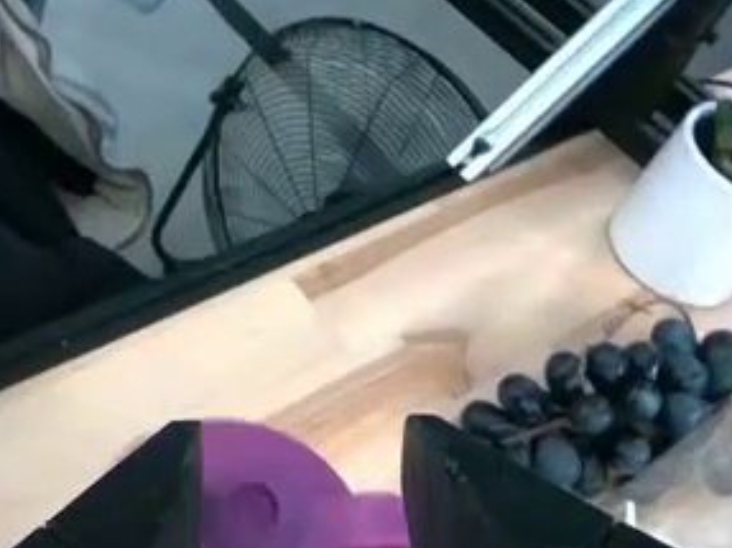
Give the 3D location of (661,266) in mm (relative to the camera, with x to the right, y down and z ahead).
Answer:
(147, -3, 447)

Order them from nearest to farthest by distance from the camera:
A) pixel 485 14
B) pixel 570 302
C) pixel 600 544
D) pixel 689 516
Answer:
1. pixel 600 544
2. pixel 689 516
3. pixel 570 302
4. pixel 485 14

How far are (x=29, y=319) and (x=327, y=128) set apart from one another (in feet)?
2.46

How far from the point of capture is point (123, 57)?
1.81 meters

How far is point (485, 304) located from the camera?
0.42 m

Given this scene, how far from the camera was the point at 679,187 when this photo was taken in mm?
424

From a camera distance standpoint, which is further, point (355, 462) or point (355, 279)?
point (355, 279)

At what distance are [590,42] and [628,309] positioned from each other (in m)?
0.14

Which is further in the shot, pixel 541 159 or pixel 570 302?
pixel 541 159

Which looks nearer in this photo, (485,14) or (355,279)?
(355,279)

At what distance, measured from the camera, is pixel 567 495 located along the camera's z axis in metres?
0.08

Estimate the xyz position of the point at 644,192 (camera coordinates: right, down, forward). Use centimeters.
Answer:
(13.9, -4.1, 45.1)

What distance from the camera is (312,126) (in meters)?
1.16

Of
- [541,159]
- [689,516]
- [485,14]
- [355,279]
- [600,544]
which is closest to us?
[600,544]

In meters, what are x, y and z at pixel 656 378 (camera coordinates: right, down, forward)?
(0.118, 0.044, 0.361)

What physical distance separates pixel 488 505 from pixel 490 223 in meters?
0.38

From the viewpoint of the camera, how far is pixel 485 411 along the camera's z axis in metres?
0.36

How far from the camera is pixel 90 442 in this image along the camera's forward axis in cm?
31.0

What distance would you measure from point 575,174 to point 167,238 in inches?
36.72

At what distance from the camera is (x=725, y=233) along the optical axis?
419 mm

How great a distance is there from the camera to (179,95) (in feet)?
5.84

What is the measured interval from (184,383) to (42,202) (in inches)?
13.56

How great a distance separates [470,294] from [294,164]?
797 millimetres
